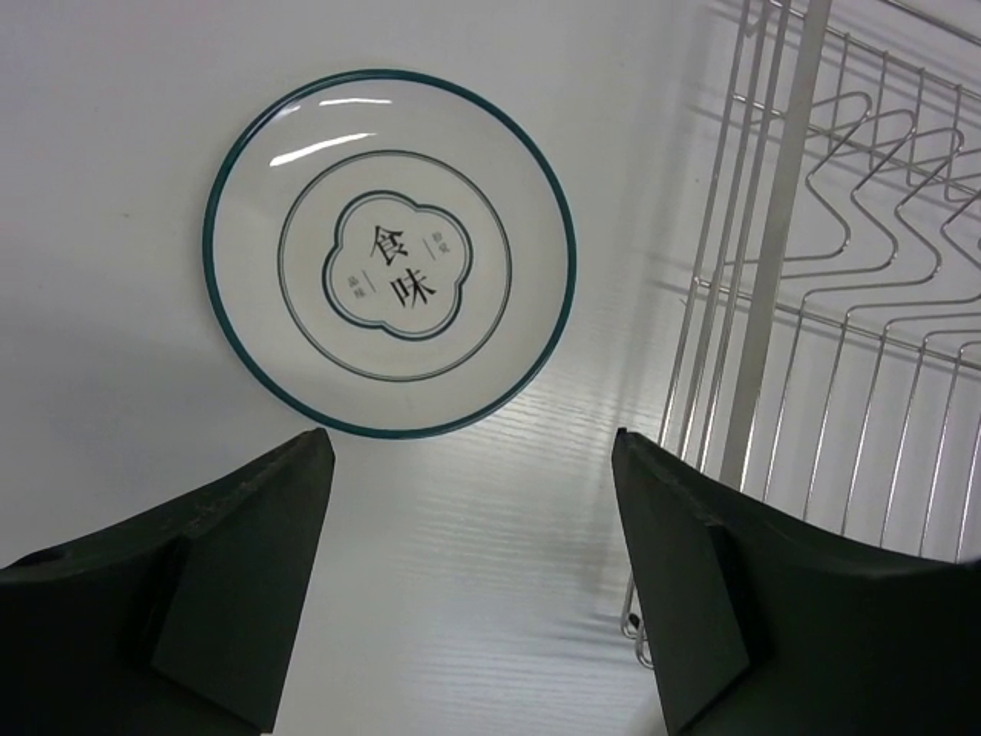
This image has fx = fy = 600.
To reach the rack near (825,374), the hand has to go right.
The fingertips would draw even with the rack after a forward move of 16 centimeters.
